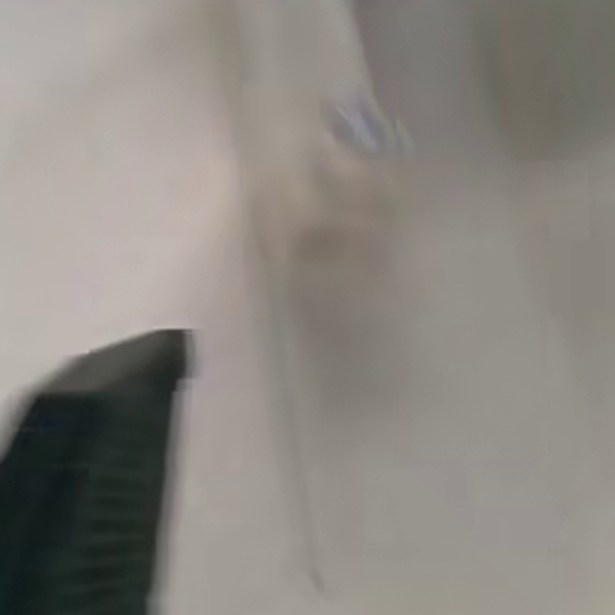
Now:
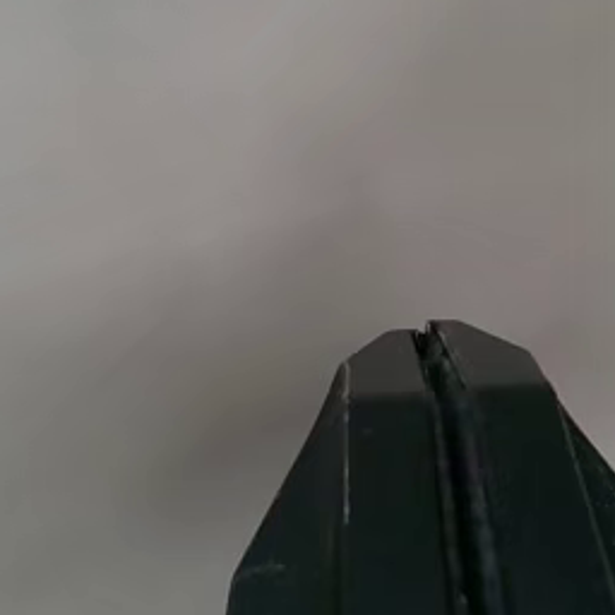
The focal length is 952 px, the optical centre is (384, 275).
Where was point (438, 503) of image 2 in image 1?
on the gripper
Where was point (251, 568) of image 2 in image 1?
on the gripper
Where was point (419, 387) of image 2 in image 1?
on the gripper
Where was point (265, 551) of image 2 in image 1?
on the gripper
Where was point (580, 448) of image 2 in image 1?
on the gripper
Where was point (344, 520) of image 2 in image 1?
on the gripper
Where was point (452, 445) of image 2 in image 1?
on the gripper
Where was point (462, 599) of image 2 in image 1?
on the gripper
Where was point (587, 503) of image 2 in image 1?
on the gripper
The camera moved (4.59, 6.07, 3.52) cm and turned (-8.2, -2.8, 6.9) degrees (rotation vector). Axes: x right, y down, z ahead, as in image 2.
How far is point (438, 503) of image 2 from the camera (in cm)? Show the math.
In image 1: it moves with the camera, so can't triangulate
Depth by eye: about 6.5 cm
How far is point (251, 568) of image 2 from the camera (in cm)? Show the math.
In image 1: it moves with the camera, so can't triangulate
Depth by eye: about 6.3 cm
